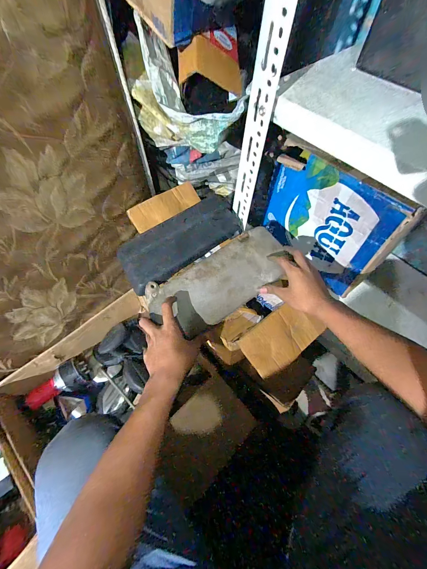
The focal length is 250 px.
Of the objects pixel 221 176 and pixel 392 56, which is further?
pixel 221 176

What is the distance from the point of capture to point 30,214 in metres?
0.464

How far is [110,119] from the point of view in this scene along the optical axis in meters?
0.477

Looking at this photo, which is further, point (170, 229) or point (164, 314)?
point (170, 229)

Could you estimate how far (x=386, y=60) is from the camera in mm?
423

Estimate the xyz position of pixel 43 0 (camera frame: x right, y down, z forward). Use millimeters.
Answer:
(-224, -373, 333)

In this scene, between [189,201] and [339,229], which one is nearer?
[339,229]

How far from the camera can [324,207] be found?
1.940ft

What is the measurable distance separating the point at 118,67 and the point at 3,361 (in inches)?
26.31

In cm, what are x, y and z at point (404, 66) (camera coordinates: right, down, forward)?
(30.5, -34.8, 40.6)

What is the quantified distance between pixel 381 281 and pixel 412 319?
6.98 inches

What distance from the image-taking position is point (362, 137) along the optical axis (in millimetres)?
350

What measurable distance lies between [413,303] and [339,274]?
34.1cm

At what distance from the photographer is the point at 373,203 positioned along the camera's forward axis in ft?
1.586

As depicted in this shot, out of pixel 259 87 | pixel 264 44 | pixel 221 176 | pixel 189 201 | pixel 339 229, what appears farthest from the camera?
pixel 221 176

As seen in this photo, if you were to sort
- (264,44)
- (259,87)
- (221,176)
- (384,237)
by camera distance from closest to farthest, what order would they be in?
(264,44) < (259,87) < (384,237) < (221,176)

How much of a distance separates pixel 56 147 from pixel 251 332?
48.4 cm

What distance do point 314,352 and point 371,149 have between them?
0.621 meters

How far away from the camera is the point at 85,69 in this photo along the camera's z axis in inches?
16.09

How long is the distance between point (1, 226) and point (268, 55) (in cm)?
51.4

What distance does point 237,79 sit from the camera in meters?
0.496

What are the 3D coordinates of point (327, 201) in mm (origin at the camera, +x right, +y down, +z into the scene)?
(256, -187, 572)

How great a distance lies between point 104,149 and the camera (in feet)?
1.619
